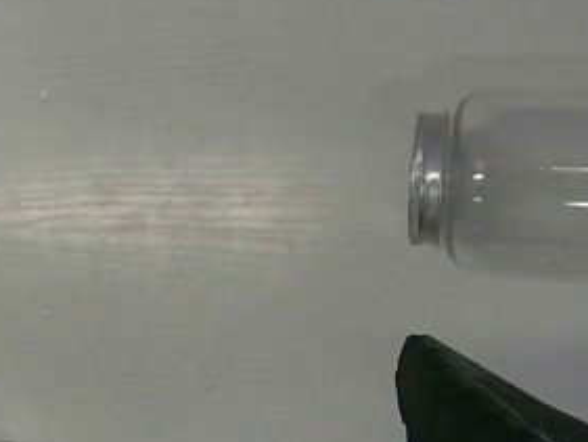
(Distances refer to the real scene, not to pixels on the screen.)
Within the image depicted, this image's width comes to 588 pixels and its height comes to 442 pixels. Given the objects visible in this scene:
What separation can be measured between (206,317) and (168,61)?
123 mm

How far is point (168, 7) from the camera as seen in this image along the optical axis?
0.394m

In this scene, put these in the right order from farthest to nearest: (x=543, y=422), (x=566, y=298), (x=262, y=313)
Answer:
(x=262, y=313), (x=566, y=298), (x=543, y=422)

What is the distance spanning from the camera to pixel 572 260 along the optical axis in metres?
0.358

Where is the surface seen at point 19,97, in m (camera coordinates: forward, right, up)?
(0.407, -0.140, 0.063)

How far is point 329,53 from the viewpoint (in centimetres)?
37.9

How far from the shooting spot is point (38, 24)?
40.6cm

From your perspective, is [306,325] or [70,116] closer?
[306,325]

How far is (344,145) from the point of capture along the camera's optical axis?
0.377 m

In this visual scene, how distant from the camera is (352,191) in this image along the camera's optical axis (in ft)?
1.231

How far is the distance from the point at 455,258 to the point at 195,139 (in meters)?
0.131

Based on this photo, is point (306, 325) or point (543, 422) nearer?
point (543, 422)

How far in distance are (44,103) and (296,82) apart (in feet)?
0.419

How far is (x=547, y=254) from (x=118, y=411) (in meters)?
0.209

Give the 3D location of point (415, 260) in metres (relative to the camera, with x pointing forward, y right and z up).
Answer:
(0.370, 0.052, -0.018)

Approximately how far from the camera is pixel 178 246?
15.33 inches

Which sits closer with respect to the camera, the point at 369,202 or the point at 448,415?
the point at 448,415

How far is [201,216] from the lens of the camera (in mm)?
388

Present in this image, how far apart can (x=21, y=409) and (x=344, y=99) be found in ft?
0.725

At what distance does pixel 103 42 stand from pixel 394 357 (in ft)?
0.670

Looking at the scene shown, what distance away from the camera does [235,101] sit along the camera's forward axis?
386 mm

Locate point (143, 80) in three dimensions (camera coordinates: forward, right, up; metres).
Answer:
(0.395, -0.073, 0.068)

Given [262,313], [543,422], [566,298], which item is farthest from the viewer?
[262,313]
